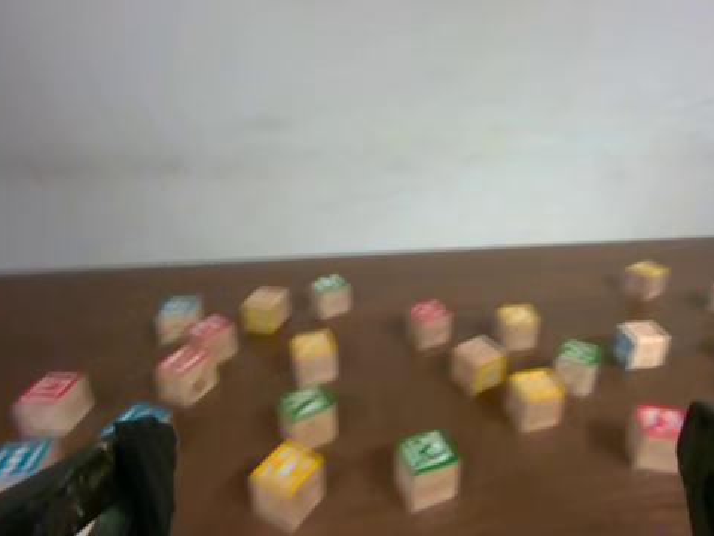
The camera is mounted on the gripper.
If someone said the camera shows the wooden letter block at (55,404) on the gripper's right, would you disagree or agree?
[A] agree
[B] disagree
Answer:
B
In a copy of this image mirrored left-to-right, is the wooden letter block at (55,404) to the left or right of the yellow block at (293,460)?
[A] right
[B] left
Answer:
A
